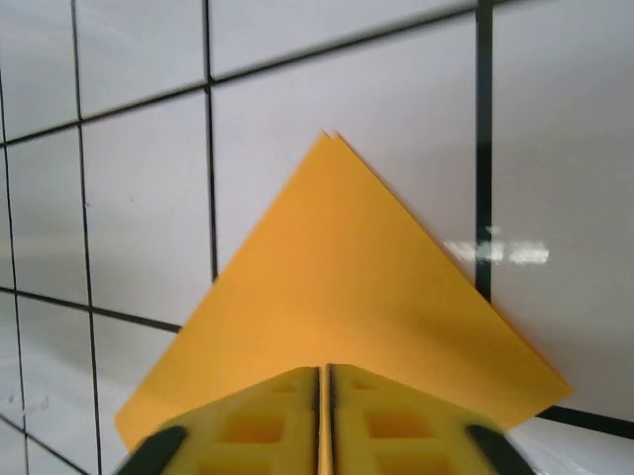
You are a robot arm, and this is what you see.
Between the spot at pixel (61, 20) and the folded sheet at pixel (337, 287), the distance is 8.4 in.
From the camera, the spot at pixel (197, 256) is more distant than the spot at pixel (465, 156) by 2.3 in.
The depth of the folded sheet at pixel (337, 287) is 4.9 in.
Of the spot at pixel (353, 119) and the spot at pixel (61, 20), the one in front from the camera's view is the spot at pixel (353, 119).
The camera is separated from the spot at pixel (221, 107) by 5.8 in.
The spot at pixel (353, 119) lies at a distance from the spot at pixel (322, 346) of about 2.9 in.
